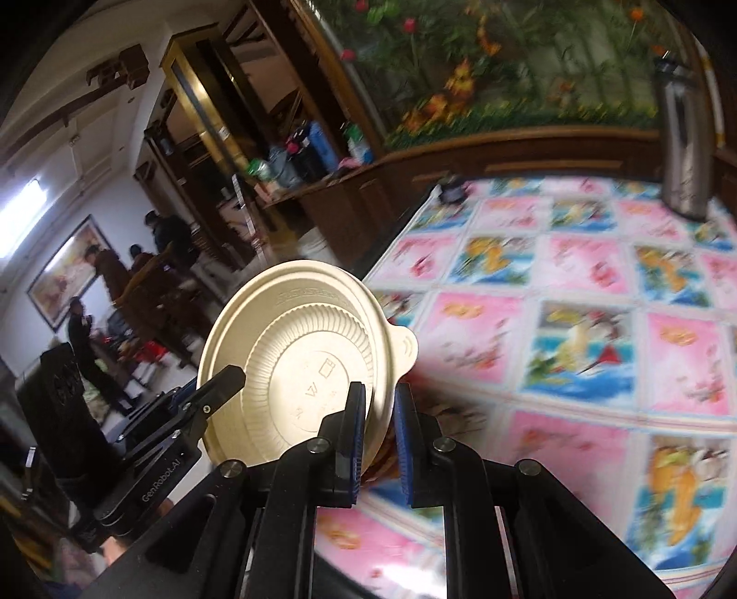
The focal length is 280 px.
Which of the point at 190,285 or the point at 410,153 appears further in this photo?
the point at 190,285

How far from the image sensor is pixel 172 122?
2.256m

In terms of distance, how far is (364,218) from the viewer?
5.260 ft

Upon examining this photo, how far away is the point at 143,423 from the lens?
0.478ft

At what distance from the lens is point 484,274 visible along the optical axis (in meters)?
0.387

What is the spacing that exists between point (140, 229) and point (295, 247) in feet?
10.612

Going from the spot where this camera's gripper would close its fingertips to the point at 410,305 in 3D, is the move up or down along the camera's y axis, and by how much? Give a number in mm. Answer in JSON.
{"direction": "up", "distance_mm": 53}

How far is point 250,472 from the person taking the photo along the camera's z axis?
0.227ft

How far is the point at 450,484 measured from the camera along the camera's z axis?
2.53 inches

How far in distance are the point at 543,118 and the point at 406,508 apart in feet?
4.689

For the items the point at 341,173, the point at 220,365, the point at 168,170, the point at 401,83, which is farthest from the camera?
the point at 168,170

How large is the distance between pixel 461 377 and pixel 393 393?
0.635 feet

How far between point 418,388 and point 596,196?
1.684ft

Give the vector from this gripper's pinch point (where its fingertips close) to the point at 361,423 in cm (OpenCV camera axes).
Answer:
(-0.6, 0.1, -3.3)

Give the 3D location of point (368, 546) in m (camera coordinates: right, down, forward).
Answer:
(-0.006, 0.206, 0.193)

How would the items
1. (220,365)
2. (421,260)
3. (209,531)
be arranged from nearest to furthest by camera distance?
1. (209,531)
2. (220,365)
3. (421,260)

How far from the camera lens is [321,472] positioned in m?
0.072

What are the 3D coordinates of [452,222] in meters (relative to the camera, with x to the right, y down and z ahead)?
(0.153, -0.189, 0.529)

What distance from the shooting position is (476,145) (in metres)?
1.083

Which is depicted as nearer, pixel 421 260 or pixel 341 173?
pixel 421 260

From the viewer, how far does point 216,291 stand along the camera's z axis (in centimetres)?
326.8

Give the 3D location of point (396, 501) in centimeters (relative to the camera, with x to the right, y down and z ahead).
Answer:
(1.9, 16.9, 22.0)

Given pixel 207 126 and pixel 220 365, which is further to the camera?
pixel 207 126

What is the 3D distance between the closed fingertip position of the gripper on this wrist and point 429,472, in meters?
0.060

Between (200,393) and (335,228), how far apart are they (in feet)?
5.648

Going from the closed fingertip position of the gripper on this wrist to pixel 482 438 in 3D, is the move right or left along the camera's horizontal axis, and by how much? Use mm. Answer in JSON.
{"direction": "right", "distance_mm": 98}

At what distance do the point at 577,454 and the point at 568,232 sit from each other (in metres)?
0.349
